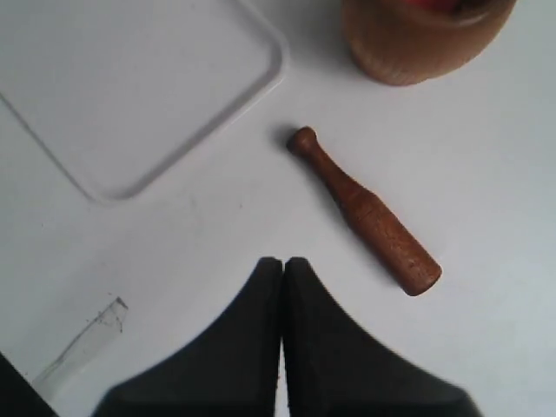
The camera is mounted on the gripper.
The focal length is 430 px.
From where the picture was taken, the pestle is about 29.6 cm away.
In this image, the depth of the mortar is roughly 23.6 cm.
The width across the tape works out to 2.0 cm.
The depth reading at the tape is 32.6 cm.
